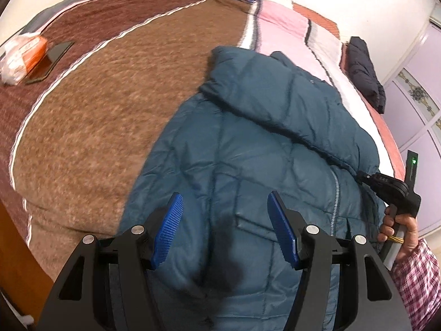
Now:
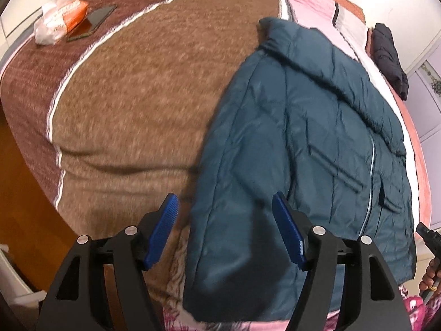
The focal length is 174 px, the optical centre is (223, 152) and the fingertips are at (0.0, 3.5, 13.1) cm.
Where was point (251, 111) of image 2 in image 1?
[169, 180]
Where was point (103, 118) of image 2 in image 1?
[46, 181]
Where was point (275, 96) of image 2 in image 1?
[201, 156]
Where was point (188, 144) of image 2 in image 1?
[111, 215]
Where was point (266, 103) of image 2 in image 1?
[189, 168]
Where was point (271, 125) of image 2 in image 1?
[189, 197]
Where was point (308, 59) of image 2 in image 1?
[253, 100]
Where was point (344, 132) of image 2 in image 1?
[296, 183]
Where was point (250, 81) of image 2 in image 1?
[174, 139]
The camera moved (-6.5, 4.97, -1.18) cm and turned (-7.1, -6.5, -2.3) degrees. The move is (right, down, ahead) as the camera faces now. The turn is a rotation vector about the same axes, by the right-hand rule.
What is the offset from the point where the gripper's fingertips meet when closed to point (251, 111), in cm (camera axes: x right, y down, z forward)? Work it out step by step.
In image 1: (169, 180)
Lens distortion: small
Without the rotation = (169, 180) rotated by (7.1, 6.5, 2.3) degrees = (190, 156)
Disparity in x = 190 − 251 = -61 px
Pixels from centre = 190 − 223 = -33 px
Depth = (focal length × move right − pixels from centre × move ahead) ÷ disparity = (174 × (-6.5) − (-33) × (-1.18)) ÷ (-61) = (-1131 − 38.94) ÷ (-61) = -1169.94 ÷ (-61) = 19.2 cm
Right of the camera = (x − centre x) × depth ÷ focal length = (251 − 223) × 19.2 ÷ 174 = 3.1 cm
Down from the camera = (y − centre y) × depth ÷ focal length = (111 − 152) × 19.2 ÷ 174 = -4.5 cm
From the fingertips = (right, down, depth) − fingertips = (3.1, -4.5, 19.2) − (0.0, 3.5, 13.1) = (3.1, -8.0, 6.1) cm
Between the fingers? no
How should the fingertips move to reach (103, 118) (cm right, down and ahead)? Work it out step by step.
In image 1: (46, 181)
Lens distortion: too large to triangulate
Depth by eye ≈ 17.1 cm
Right of the camera ≈ -14.5 cm
Down from the camera ≈ -4.0 cm
From the fingertips = (right, down, depth) − fingertips = (-14.5, -4.0, 17.1) − (0.0, 3.5, 13.1) = (-14.5, -7.5, 4.0) cm
Between the fingers? no
